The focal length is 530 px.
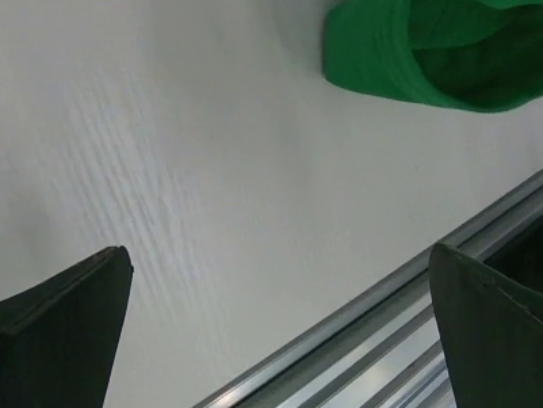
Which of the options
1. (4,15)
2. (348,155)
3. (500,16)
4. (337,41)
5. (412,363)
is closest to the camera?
(4,15)

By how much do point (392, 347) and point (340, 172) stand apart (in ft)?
0.421

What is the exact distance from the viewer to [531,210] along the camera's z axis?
1.534ft

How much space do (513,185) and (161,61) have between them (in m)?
0.332

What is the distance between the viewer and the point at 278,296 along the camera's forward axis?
301 mm

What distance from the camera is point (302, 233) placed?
310mm

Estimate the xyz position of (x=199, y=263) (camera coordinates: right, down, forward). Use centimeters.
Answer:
(-3.6, 3.0, 27.0)

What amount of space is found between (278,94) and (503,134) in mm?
238

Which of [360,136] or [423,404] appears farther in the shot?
[423,404]

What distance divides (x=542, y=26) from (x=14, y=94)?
0.793 feet

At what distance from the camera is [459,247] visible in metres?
0.408

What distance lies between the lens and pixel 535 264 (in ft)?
1.494

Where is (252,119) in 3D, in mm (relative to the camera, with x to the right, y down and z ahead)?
(-10, -45, 286)

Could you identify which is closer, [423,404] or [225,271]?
[225,271]

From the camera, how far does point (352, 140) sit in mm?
332

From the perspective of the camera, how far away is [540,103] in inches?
18.79

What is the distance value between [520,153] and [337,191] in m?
0.224

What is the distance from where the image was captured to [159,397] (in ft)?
0.849

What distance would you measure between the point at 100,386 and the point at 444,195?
31.8cm

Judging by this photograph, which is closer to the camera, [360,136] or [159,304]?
[159,304]

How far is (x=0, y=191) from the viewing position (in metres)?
0.213

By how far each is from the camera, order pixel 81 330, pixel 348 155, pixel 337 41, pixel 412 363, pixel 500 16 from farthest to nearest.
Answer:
pixel 412 363
pixel 348 155
pixel 337 41
pixel 500 16
pixel 81 330

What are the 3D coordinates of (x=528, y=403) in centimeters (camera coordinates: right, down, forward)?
(4.4, 3.4, 9.0)
